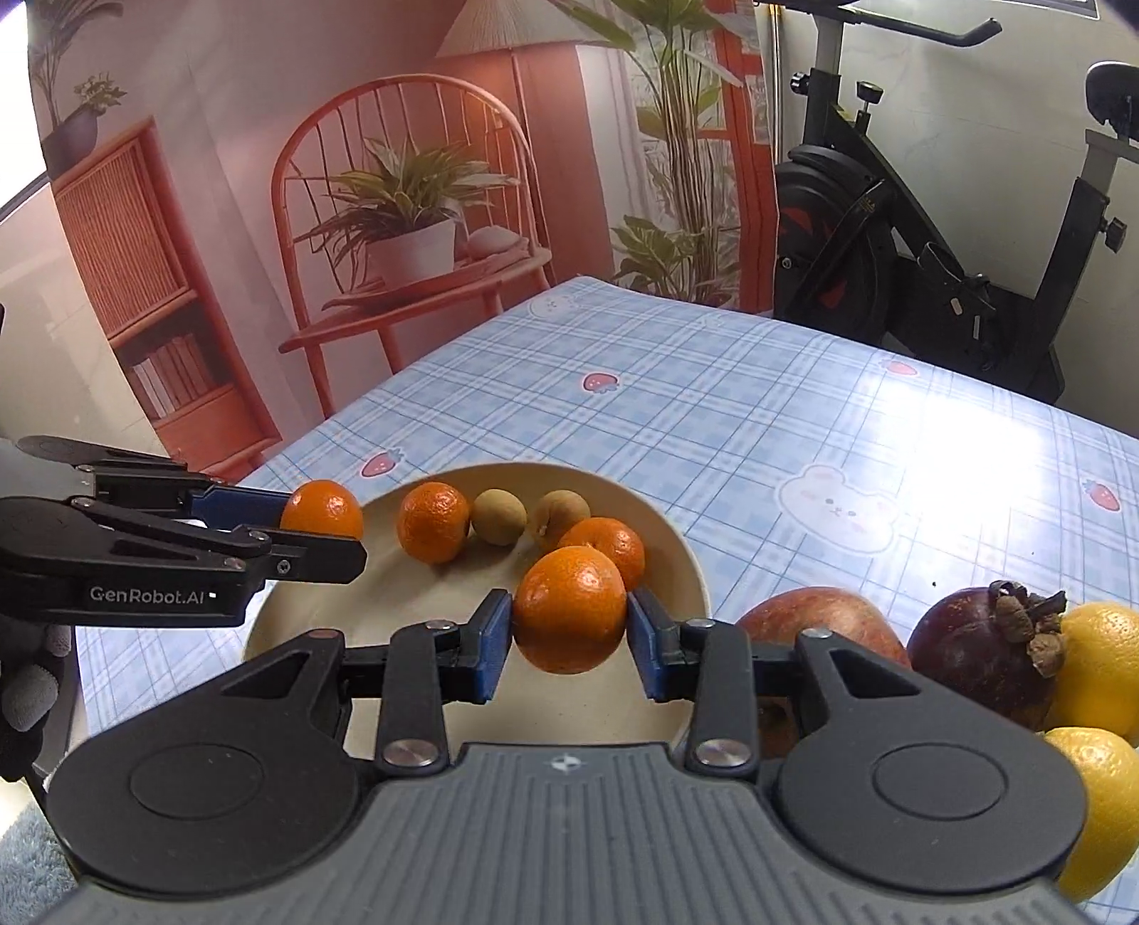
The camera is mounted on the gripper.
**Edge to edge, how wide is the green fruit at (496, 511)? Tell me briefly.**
roughly 2.7 cm

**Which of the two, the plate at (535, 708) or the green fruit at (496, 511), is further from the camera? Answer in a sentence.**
The green fruit sits farther back.

